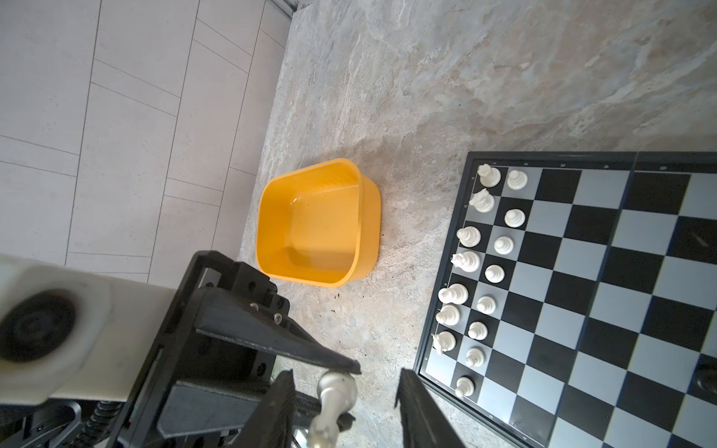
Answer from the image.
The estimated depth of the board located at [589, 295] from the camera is 20.4 centimetres.
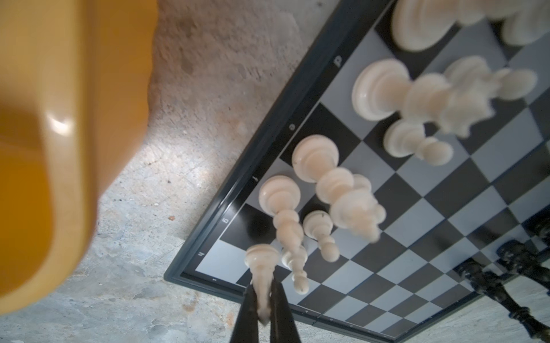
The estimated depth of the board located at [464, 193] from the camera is 11.0 centimetres.
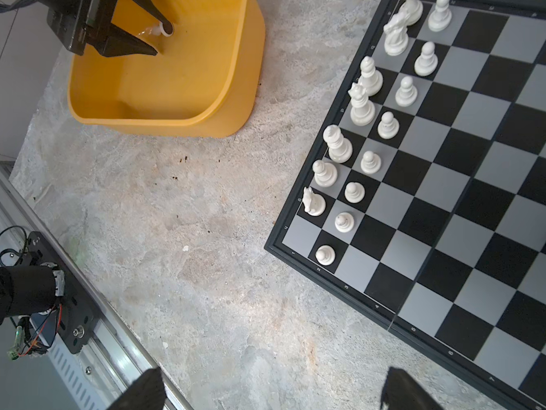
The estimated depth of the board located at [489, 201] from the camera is 19.9 centimetres.
